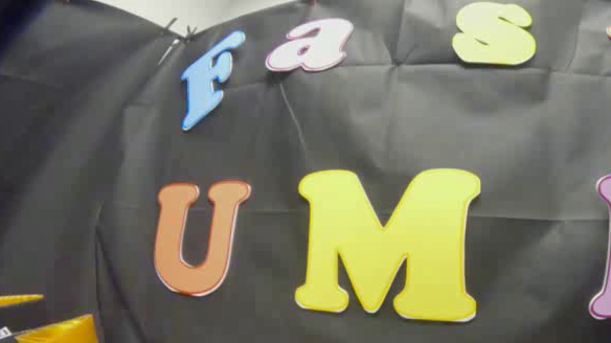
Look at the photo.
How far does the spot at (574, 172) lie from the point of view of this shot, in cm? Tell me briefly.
About 49.2 cm.
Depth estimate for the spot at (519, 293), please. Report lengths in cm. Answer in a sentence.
It's 44.9 cm away.
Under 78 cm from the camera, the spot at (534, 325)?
yes
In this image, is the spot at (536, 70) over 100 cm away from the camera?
no
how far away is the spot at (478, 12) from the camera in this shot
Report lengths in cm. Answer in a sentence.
The camera is 78.4 cm from the spot at (478, 12).
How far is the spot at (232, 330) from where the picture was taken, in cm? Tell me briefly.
65.9 cm from the camera.
